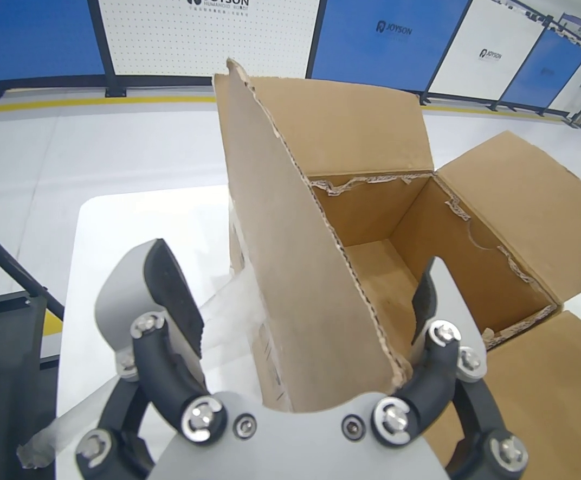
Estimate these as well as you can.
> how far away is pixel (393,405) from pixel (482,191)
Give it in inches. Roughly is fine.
15 inches
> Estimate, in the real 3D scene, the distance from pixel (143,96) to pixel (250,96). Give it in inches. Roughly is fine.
88 inches
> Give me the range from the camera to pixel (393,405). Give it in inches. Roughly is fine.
2 inches
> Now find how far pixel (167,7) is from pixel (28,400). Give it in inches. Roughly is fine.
85 inches
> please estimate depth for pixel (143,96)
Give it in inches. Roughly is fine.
74 inches
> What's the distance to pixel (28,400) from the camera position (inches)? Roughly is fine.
15 inches
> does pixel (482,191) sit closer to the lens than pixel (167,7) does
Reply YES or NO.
YES
